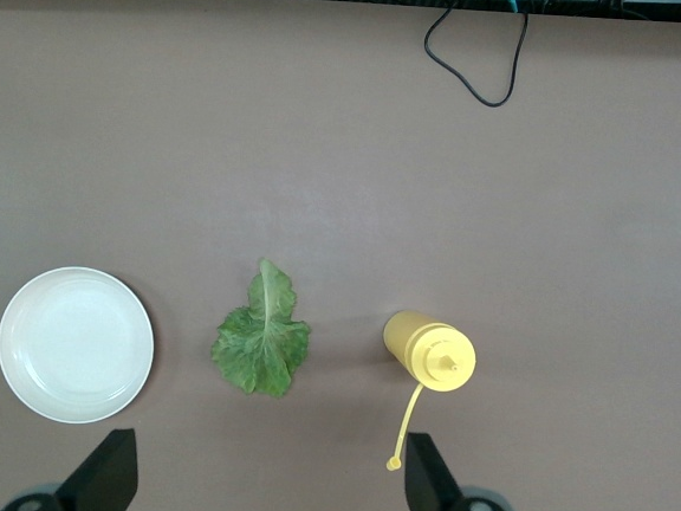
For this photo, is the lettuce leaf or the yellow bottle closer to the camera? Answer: The yellow bottle sits closer.
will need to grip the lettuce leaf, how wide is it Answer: That'd be about 11.2 centimetres.
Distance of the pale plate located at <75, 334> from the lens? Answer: Estimated at 59.2 centimetres.
